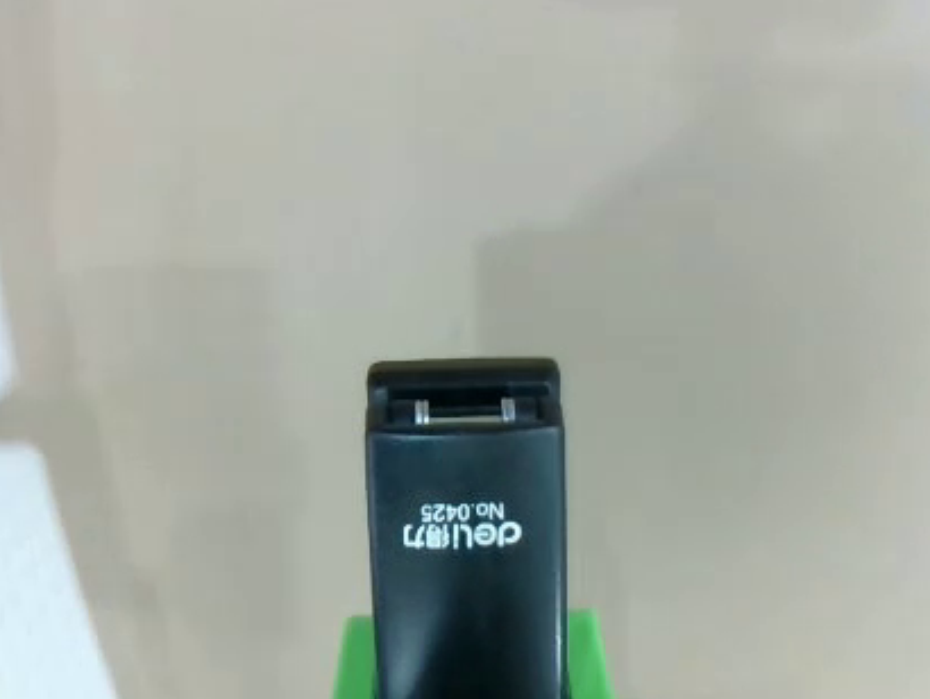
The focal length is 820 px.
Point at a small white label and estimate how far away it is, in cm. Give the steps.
Pixel: (468, 525)
Edge pixels: (402, 526), (520, 526)
Span in the image = 520 - 402 = 118 px
Physical span ≈ 1.6 cm
Depth = focal length · physical span / span in the image = 820 · 1.6 / 118 = 11.1 cm
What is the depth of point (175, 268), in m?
0.211
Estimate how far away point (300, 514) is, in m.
0.239
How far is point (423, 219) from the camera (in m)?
0.201
